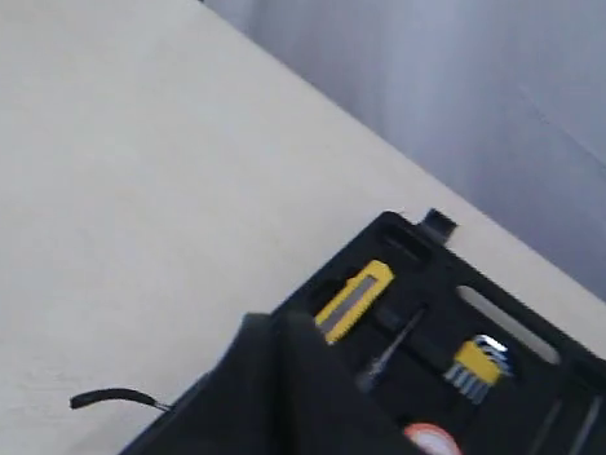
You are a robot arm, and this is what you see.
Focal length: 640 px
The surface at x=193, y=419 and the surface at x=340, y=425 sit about 1.8 centimeters from each other.
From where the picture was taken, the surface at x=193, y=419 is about 7.9 centimeters away.
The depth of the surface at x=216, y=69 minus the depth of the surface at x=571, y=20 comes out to -11.9 centimeters.
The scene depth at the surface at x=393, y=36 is 100.9 centimeters.
